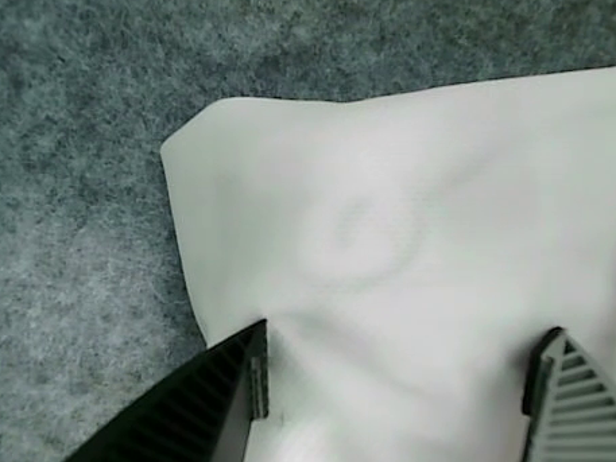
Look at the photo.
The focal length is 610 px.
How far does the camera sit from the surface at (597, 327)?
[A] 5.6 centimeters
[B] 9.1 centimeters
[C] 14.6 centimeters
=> C
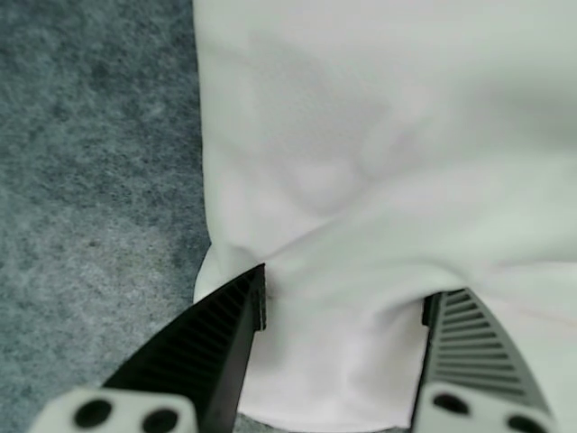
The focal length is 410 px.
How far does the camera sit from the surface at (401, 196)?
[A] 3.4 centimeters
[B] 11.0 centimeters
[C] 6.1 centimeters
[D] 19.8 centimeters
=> B
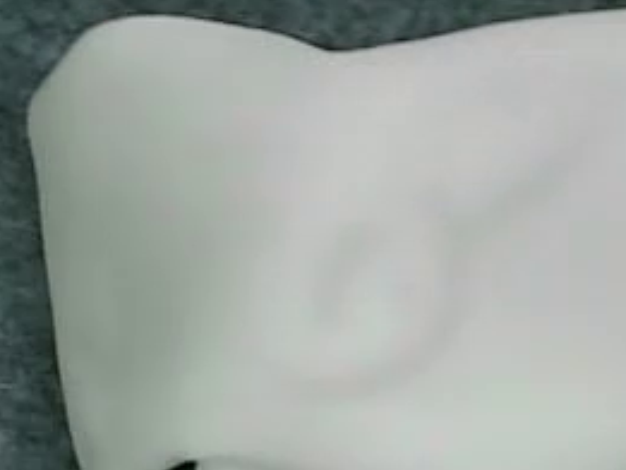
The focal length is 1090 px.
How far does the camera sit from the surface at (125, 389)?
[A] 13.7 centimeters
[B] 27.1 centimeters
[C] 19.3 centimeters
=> A
